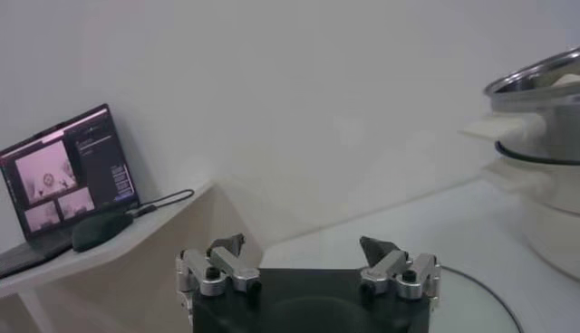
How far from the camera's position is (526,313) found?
0.312m

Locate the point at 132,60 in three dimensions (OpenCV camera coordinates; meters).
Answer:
(-0.372, -0.252, 0.693)

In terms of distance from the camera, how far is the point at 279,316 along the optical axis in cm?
12.8

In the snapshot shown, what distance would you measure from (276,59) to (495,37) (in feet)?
1.410

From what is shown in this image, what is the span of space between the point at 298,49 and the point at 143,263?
688 millimetres

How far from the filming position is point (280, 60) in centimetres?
64.1

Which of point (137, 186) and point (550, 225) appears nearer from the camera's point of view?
point (550, 225)

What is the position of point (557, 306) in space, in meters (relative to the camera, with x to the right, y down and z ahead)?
(0.277, 0.144, 0.308)

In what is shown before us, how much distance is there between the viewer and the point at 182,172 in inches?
29.06

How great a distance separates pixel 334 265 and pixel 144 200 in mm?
525

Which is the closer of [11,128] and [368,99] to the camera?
[368,99]

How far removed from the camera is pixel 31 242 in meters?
0.724

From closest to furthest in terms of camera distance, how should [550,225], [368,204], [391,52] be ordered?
[550,225], [391,52], [368,204]

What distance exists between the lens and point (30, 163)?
76.9cm

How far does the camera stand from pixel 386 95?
2.043 feet

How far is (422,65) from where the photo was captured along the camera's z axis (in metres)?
0.599

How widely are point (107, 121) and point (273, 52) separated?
0.436 metres

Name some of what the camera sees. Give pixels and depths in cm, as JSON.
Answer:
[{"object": "laptop", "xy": [62, 171], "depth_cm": 75.1}]
